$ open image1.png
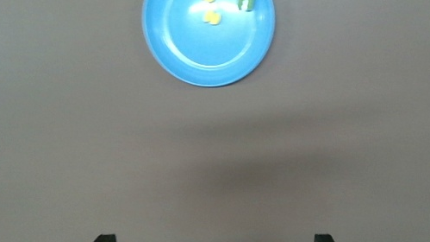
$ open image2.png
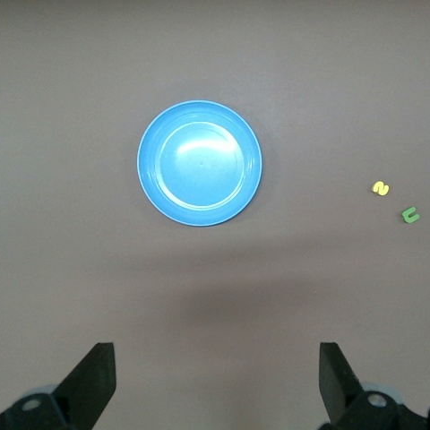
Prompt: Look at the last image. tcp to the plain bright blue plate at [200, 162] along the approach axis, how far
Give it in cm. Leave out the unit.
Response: 41.5

